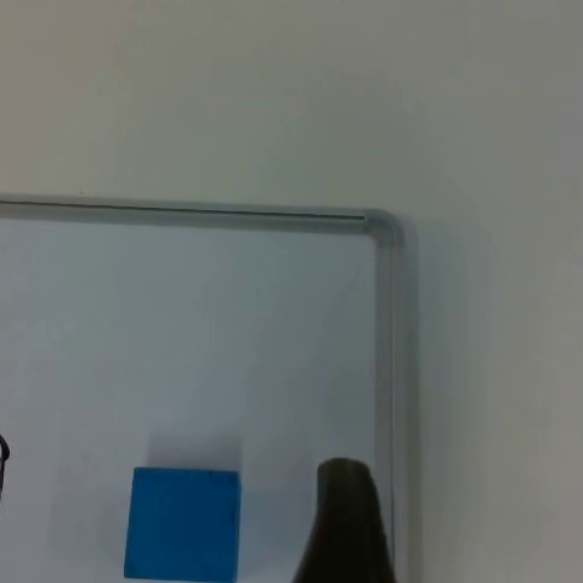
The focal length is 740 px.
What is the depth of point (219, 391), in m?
0.416
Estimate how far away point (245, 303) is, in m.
0.434
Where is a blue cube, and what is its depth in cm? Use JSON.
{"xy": [184, 515], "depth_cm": 34.4}
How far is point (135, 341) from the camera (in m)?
0.428
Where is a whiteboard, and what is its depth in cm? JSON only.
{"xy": [117, 345], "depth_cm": 42.8}
